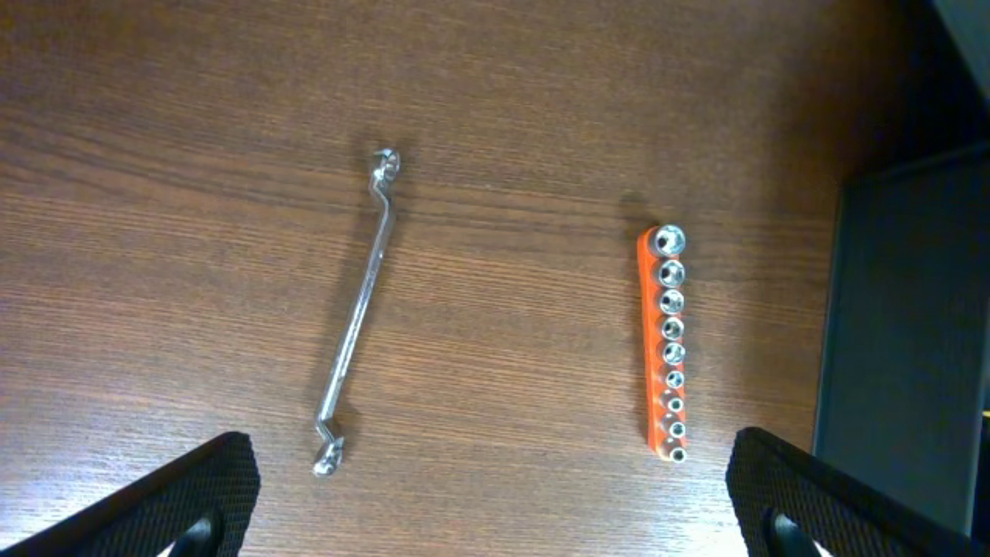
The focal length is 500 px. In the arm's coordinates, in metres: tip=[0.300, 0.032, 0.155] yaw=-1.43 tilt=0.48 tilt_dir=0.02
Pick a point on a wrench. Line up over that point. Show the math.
Wrench: pixel (382, 175)
Spot straight below the gripper: (474, 352)
Offset right in the picture ≈ -0.046 m
Offset up in the picture ≈ 0.089 m
Picture right, in the arm's axes = (cos(yaw), sin(yaw)) = (cos(-1.43), sin(-1.43)) = (0.140, -0.990)
Picture up, in the arm's axes = (-sin(yaw), cos(yaw)) = (0.990, 0.140)
Move = offset right × picture right + offset up × picture up = -0.046 × (0.140, -0.990) + 0.089 × (0.990, 0.140) = (0.082, 0.058) m
New position = tip + move = (0.300, 0.032) + (0.082, 0.058) = (0.382, 0.090) m
Length of the move = √(0.082² + 0.058²) = 0.100 m
Lined up to begin with (within 0.02 m)? 0.100 ≥ 0.02, so no
